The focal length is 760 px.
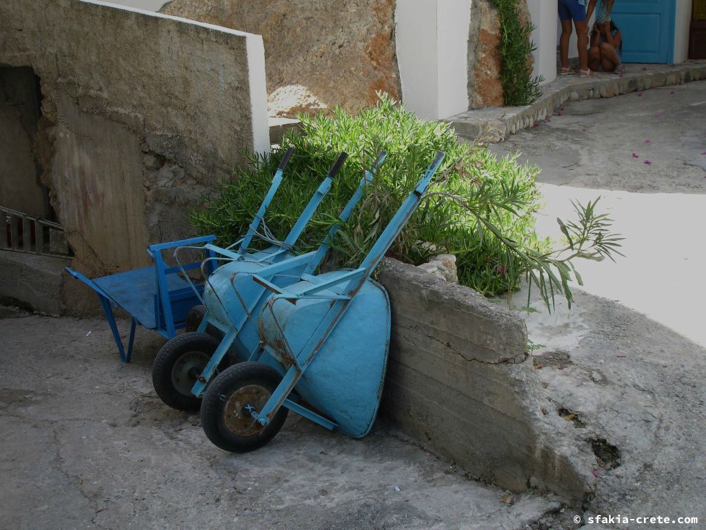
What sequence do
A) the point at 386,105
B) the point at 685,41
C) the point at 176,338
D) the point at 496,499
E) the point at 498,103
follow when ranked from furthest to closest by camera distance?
the point at 685,41 → the point at 498,103 → the point at 386,105 → the point at 176,338 → the point at 496,499

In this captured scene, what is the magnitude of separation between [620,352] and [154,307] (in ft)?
9.78

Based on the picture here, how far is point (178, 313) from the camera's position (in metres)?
4.97

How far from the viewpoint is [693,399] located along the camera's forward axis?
318 cm

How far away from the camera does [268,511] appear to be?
318 cm

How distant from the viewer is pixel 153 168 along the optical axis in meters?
6.15

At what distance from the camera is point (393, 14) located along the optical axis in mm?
6766

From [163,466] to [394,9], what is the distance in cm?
465

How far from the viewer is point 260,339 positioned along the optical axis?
3.91 m

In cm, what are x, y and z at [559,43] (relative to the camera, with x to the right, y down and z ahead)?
(287, -307, 1059)

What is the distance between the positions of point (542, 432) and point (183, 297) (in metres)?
2.74

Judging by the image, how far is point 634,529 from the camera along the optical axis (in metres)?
2.63

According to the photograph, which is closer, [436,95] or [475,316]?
[475,316]

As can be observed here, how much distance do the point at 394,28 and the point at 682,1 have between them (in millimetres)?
5243

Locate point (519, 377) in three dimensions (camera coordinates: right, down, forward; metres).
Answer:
(0.68, 0.46, 3.11)

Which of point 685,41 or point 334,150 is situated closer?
point 334,150

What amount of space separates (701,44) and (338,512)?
31.4 feet

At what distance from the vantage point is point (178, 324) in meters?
4.98

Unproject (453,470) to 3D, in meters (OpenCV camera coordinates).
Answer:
(0.45, 0.92, 3.43)

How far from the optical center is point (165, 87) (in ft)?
19.1

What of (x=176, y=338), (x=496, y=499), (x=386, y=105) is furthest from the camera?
(x=386, y=105)

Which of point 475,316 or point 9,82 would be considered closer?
point 475,316

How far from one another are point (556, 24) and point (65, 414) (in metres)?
6.90
